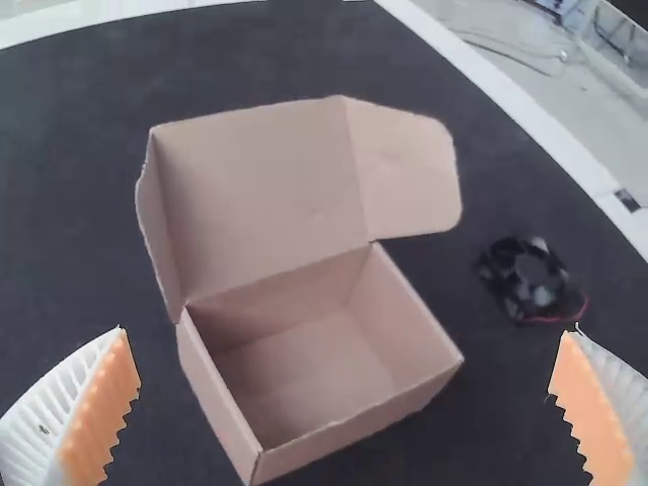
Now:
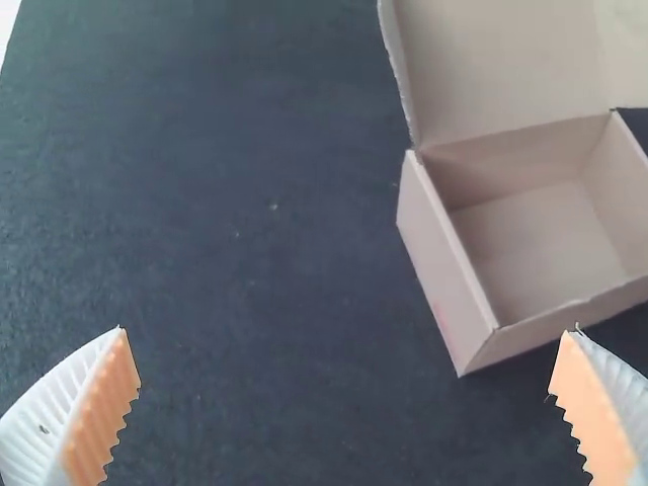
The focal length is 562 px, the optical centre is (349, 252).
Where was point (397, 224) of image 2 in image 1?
[180, 363]
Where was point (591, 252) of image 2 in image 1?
[362, 372]
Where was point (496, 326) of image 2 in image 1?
[261, 450]
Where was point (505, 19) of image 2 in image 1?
[262, 175]
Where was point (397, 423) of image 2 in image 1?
out of view
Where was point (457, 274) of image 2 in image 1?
[225, 409]
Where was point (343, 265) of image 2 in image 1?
[138, 401]
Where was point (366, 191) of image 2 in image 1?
[152, 334]
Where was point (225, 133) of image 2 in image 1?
[36, 281]
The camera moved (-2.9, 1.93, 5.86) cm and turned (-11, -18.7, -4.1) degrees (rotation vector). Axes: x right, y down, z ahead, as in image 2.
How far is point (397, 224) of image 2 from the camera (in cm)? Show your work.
Match in image 1: (180, 363)
Lens distortion: too large to triangulate
Depth ≈ 41.5 cm
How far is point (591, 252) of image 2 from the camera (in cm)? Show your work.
Match in image 1: (362, 372)
Lens distortion: too large to triangulate
Depth ≈ 40.8 cm
